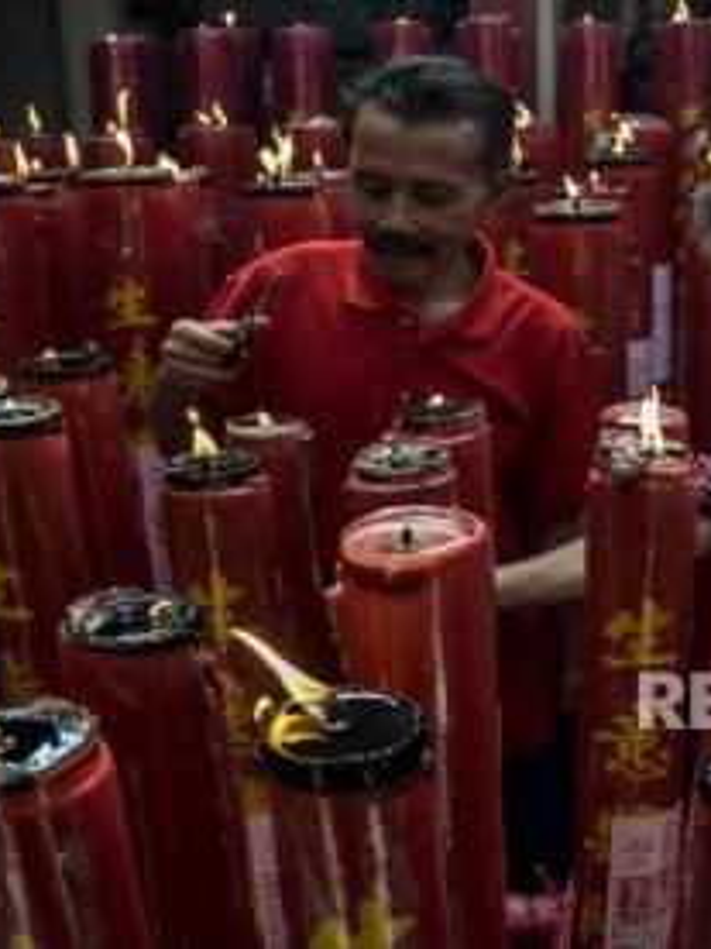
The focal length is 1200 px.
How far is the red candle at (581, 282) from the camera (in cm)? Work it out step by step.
Endpoints: (603, 199), (603, 402)
Actual size ~ 34.5 cm
Apparent size = 402 - 199 = 203 px
Distance from the camera = focal length * actual size / apparent size = 1200 * 34.5 / 203 = 203.9 cm
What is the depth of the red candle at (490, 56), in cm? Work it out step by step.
Endpoints: (504, 13), (504, 91)
Actual size ~ 24.8 cm
Apparent size = 91 - 13 = 78 px
Distance from the camera = focal length * actual size / apparent size = 1200 * 24.8 / 78 = 381.5 cm
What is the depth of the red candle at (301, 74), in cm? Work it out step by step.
Endpoints: (301, 23), (303, 120)
Actual size ~ 31.8 cm
Apparent size = sqrt((303 - 301)**2 + (120 - 23)**2) = 97 px
Distance from the camera = focal length * actual size / apparent size = 1200 * 31.8 / 97 = 393.4 cm
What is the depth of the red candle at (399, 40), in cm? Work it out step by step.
Endpoints: (371, 45), (433, 31)
Actual size ~ 21.3 cm
Apparent size = sqrt((433 - 371)**2 + (45 - 31)**2) = 64 px
Distance from the camera = focal length * actual size / apparent size = 1200 * 21.3 / 64 = 399.4 cm
